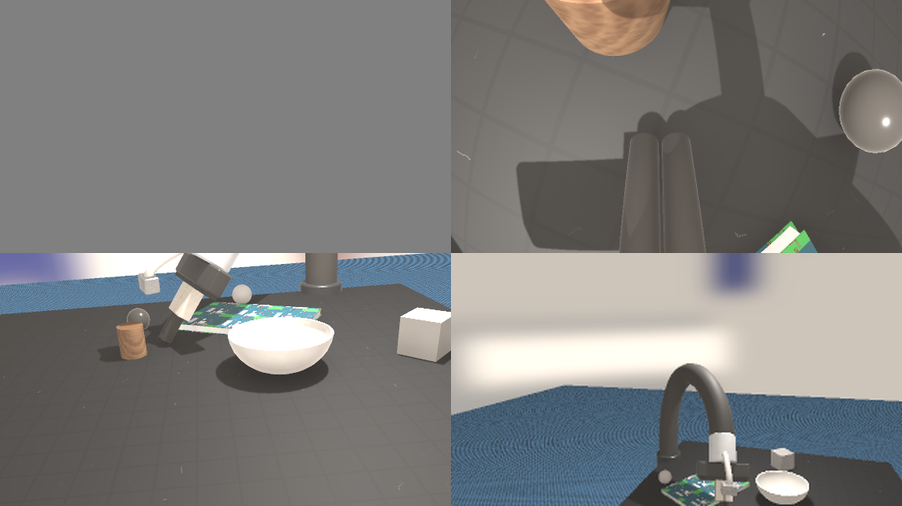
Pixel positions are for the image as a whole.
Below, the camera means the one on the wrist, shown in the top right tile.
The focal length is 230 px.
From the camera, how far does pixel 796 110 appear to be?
98 mm

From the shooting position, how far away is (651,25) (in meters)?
0.065

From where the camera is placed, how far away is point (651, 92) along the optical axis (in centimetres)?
8.7

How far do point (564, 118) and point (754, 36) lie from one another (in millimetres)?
85

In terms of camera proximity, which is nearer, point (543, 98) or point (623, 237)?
point (623, 237)

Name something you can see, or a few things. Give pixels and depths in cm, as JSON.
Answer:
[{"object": "ball", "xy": [875, 111], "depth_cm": 7.2}]

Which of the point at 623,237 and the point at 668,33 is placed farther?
the point at 668,33

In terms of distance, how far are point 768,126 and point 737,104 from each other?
17 mm

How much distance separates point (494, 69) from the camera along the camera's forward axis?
0.076m

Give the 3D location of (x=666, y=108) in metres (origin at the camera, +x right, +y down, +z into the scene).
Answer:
(-0.004, -0.007, 0.089)

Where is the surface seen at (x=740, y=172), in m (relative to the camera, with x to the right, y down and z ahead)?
(0.027, 0.020, 0.096)

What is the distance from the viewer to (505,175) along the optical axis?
0.080 meters

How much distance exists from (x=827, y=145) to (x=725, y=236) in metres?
0.068

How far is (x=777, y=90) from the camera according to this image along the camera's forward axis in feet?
0.315

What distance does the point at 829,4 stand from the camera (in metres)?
0.099

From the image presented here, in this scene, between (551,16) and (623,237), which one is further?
(551,16)

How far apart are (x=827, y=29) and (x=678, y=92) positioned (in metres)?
0.090

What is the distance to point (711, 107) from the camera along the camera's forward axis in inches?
3.61
